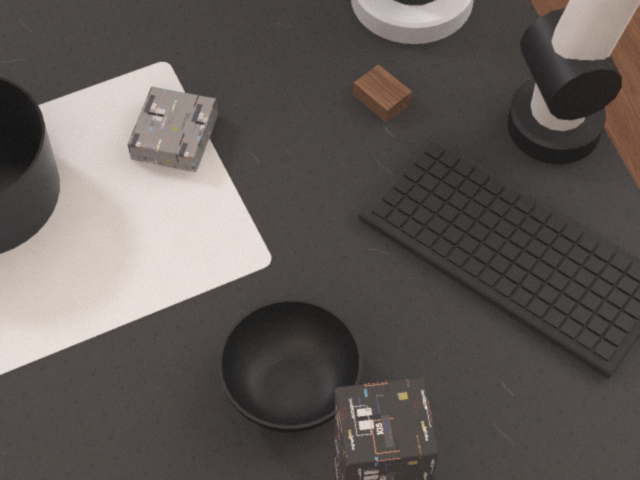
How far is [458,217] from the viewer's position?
1.259 metres

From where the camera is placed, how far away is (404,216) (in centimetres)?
126.0

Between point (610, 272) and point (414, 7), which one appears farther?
point (414, 7)

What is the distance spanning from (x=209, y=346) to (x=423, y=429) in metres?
0.326

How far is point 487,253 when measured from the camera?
1236 millimetres

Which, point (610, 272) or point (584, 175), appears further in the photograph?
point (584, 175)

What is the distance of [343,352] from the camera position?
1172mm

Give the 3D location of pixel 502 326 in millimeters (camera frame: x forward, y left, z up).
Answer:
(1211, -181, -86)

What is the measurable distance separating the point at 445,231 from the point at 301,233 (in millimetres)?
149

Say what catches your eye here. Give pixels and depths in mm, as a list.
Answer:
- box [173,129]: 1305 mm

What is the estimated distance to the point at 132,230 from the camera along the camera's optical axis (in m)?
1.272

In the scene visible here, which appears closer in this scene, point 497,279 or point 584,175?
point 497,279

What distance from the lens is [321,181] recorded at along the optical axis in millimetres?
1304

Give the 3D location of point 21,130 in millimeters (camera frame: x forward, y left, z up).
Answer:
(1324, 323, 119)

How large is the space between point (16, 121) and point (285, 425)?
467 millimetres

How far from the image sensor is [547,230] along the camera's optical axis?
1250 mm

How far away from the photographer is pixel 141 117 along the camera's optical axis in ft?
4.310

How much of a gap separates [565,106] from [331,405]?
383 millimetres
